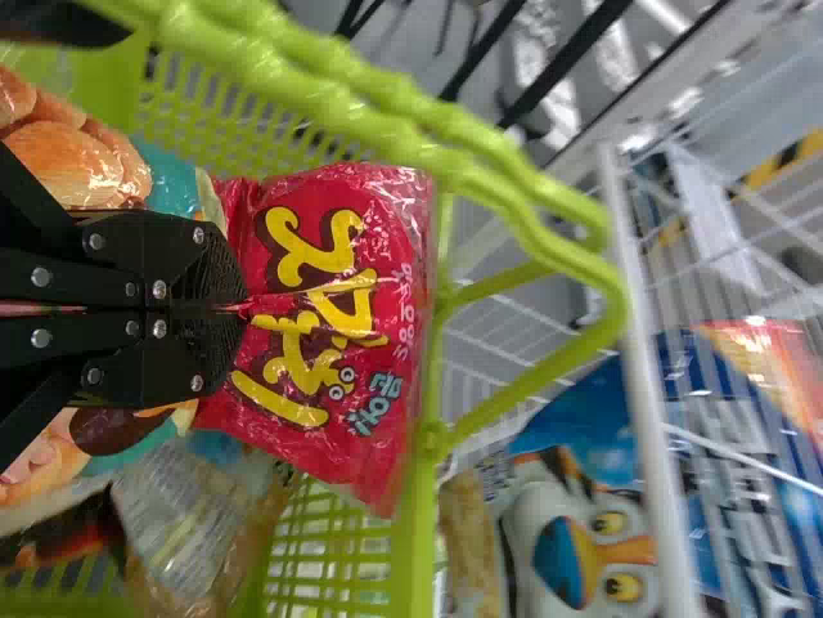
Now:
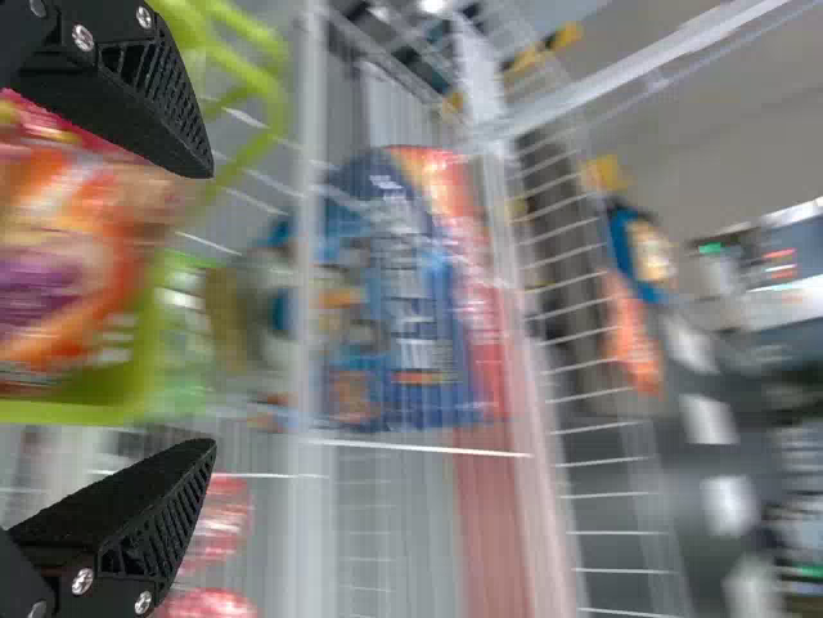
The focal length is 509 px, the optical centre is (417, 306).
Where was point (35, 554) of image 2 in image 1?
on the gripper
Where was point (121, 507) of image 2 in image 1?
on the gripper
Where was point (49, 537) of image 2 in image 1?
on the gripper
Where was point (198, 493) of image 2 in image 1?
on the gripper
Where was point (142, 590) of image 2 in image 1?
on the gripper
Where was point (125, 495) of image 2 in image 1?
on the gripper
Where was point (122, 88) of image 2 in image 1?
on the gripper
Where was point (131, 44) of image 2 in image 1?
on the gripper
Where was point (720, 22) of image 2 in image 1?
out of view
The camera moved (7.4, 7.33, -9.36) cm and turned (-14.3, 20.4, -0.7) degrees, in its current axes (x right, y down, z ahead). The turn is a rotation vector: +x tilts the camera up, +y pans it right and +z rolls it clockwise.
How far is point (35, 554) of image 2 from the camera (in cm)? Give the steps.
In image 1: it moves with the camera, so can't triangulate
Estimated depth: about 9.6 cm
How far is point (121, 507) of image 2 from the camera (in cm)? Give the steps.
In image 1: it moves with the camera, so can't triangulate
Estimated depth: about 11.6 cm
